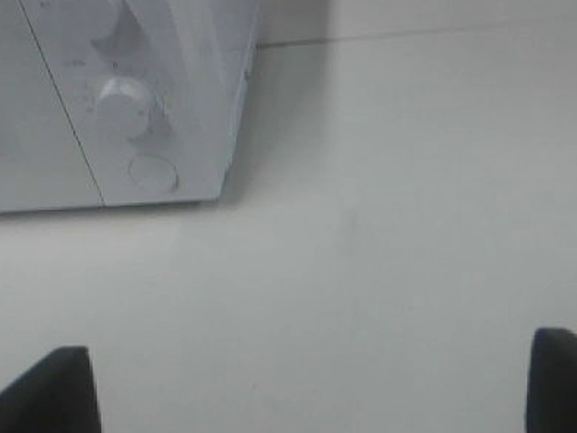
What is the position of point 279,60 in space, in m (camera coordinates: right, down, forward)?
(-0.009, -0.157, 0.734)

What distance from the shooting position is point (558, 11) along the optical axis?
29.86 inches

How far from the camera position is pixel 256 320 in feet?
1.59

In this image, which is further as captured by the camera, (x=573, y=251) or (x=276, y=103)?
(x=276, y=103)

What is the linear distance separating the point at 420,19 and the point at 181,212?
1.181 feet

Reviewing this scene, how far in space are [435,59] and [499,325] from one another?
13.07 inches

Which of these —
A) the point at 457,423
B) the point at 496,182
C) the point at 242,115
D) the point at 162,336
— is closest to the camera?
the point at 457,423

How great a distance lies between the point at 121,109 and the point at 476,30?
1.362ft

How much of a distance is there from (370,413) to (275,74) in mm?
390

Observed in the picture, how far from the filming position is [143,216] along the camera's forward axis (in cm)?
57.5

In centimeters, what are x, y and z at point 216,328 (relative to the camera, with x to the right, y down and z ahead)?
(-4.7, 7.3, 48.4)

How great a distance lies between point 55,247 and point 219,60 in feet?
0.62

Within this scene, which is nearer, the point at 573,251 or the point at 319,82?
the point at 573,251

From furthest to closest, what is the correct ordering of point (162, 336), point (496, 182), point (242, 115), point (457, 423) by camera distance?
point (242, 115), point (496, 182), point (162, 336), point (457, 423)

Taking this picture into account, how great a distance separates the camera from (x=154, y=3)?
0.45m

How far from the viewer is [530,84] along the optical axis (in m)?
0.66

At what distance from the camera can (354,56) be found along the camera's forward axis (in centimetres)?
72.9

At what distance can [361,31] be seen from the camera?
2.509 ft

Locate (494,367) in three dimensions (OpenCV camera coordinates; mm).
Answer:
(122, 90, 439)

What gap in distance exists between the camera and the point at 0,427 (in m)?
0.10

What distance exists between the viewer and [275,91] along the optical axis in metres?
0.69

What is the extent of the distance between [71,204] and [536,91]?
16.25 inches

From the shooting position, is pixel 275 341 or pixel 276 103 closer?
pixel 275 341
